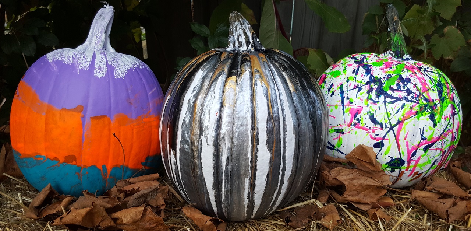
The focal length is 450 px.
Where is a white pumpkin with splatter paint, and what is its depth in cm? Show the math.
Pixel: (392, 110)
Endpoints: (341, 59), (446, 163)
Apparent size = √((446 − 341)² + (163 − 59)²) = 148 px
True size ≈ 27.5 cm
Distance from the camera = focal length × true size ÷ apparent size = 450 × 27.5 ÷ 148 = 83.6 cm
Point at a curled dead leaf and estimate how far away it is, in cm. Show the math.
Pixel: (85, 217)
Endpoints: (52, 221), (109, 217)
Apparent size = √((109 − 52)² + (221 − 217)²) = 57 px
True size ≈ 9.1 cm
Distance from the camera = focal length × true size ÷ apparent size = 450 × 9.1 ÷ 57 = 71.8 cm
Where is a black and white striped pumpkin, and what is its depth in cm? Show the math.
Pixel: (243, 128)
Endpoints: (230, 219), (245, 20)
Apparent size = √((245 − 230)² + (219 − 20)²) = 200 px
True size ≈ 32.1 cm
Distance from the camera = focal length × true size ÷ apparent size = 450 × 32.1 ÷ 200 = 72.2 cm
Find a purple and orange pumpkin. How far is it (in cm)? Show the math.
Pixel: (86, 116)
Endpoints: (39, 189), (113, 10)
Apparent size = √((113 − 39)² + (189 − 10)²) = 194 px
True size ≈ 34.0 cm
Distance from the camera = focal length × true size ÷ apparent size = 450 × 34.0 ÷ 194 = 78.9 cm
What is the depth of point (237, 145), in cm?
69.6
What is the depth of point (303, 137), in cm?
72.8
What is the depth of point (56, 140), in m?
0.77
